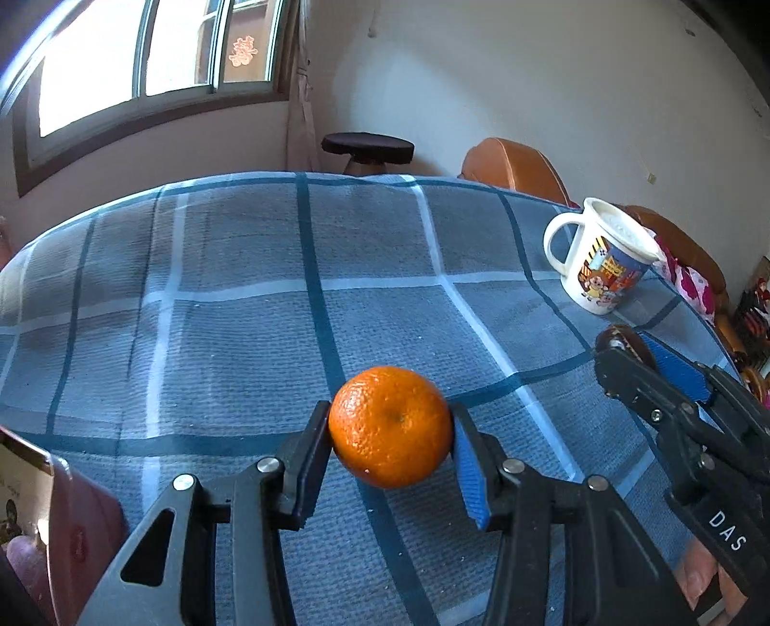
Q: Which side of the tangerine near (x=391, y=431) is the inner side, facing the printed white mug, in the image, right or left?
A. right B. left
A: A.
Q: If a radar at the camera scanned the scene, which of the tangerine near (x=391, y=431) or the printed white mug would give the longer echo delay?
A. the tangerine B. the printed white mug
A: B.
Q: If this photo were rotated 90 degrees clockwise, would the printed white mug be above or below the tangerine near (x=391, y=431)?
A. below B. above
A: A.
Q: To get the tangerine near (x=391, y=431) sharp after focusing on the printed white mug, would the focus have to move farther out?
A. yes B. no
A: B.
